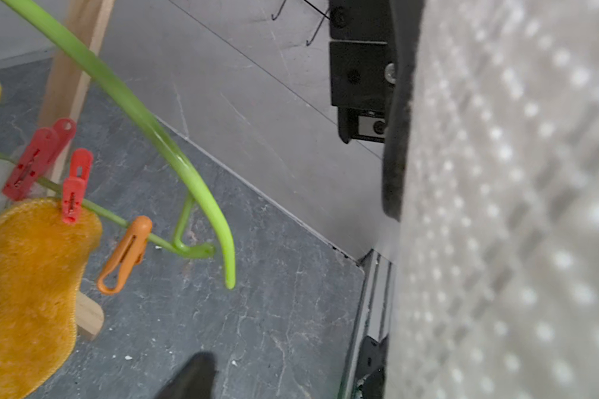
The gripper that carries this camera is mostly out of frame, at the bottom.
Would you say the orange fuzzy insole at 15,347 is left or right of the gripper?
Left

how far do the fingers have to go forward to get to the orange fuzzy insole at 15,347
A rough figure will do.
Approximately 15 cm

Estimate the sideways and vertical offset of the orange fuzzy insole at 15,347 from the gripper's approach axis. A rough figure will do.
25 cm left / 18 cm down

